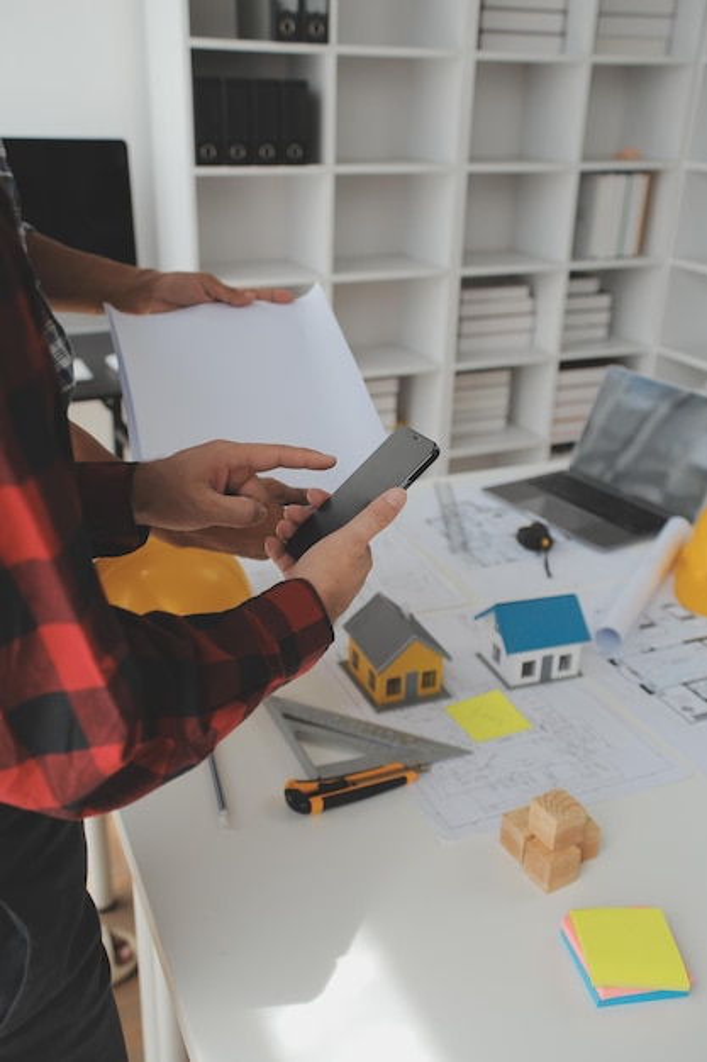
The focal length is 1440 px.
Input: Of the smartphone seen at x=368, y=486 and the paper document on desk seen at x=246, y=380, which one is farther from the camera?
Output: the paper document on desk
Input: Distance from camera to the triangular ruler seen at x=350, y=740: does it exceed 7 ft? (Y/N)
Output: N
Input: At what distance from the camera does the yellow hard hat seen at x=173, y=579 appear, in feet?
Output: 5 ft
